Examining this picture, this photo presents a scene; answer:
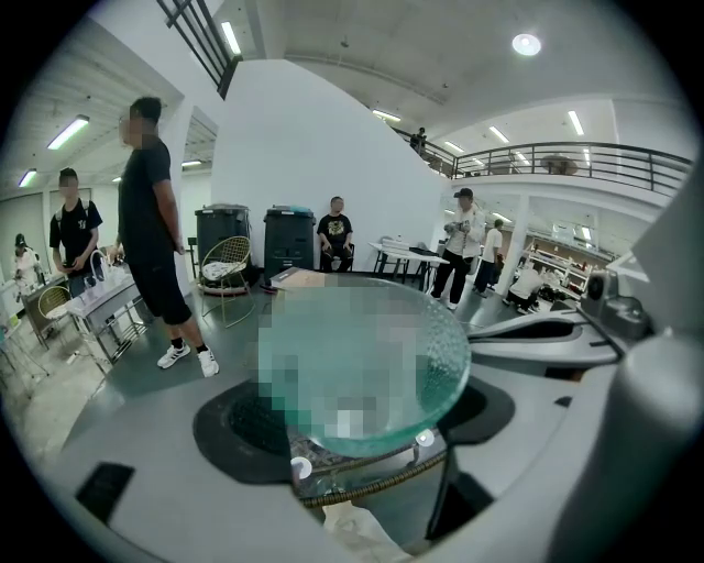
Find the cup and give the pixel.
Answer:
(370, 362)

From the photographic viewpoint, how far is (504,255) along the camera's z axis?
3559 mm

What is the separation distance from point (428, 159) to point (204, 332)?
5986 millimetres

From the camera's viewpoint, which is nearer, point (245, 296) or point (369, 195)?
point (245, 296)

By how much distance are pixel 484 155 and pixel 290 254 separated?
566.2 cm

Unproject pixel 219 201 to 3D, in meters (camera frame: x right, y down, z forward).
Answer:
(-1.903, -1.132, 1.831)

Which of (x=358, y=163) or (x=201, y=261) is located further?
(x=358, y=163)

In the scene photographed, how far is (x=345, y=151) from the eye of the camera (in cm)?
213.6

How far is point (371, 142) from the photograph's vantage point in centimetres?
218.6

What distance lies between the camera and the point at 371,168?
234.5 centimetres

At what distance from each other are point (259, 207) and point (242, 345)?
1869 mm

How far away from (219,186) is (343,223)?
6.261 feet

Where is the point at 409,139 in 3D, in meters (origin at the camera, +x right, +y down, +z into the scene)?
(1.489, -3.864, 3.553)

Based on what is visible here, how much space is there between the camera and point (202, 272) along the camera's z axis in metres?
1.209

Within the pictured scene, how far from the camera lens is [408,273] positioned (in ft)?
9.816

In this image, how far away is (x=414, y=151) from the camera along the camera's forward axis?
244.5 cm

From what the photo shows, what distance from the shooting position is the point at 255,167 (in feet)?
6.067

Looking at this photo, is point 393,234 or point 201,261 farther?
point 393,234
